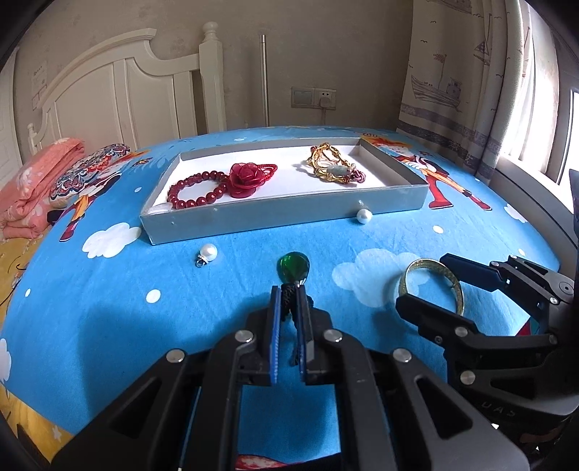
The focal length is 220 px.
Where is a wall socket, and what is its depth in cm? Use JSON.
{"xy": [304, 97], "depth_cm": 73.7}
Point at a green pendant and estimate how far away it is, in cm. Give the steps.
Position in the image: (292, 267)
Opposite edges: (278, 266), (309, 268)
Size in the image = √((309 − 278)² + (268 − 266)²) = 31 px
True size ≈ 2.3 cm
Depth = focal length × true size ÷ size in the image = 220 × 2.3 ÷ 31 = 16.3 cm
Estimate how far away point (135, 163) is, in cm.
35.9
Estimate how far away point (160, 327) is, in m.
0.120
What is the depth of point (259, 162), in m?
0.303
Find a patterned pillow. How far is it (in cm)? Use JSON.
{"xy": [111, 151], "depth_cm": 54.0}
